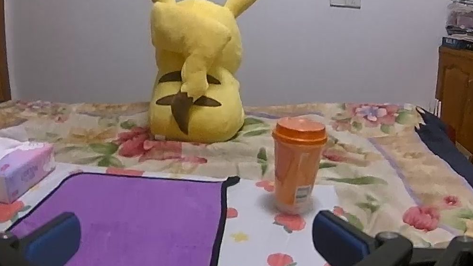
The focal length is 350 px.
**Can you tell me if the yellow plush toy is right or left of the orange cup in this shot?**
left

**Does moving the orange cup to where the yellow plush toy is mean moving it farther from the camera or closer to the camera?**
farther

**Is the orange cup thinner than 100 mm across? (yes/no)**
yes

